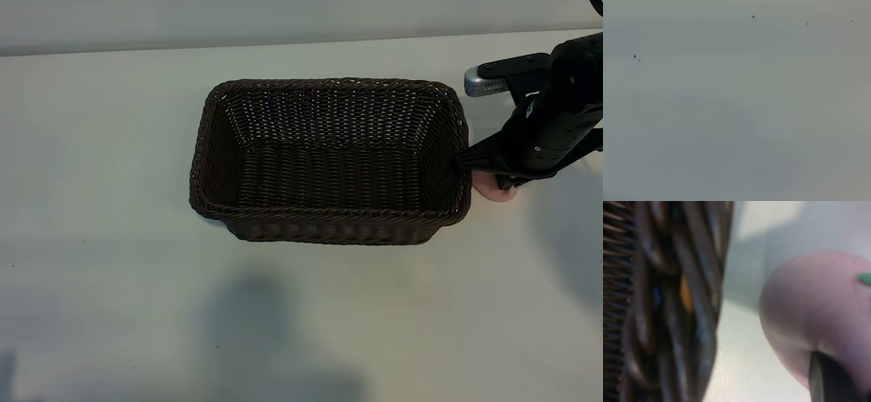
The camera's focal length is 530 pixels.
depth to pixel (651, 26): 32.8 centimeters
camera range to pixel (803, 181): 29.6 centimeters
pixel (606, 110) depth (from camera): 30.0 centimeters
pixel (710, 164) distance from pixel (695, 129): 2.2 centimeters
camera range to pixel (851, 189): 29.7 centimeters
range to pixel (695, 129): 30.1 centimeters
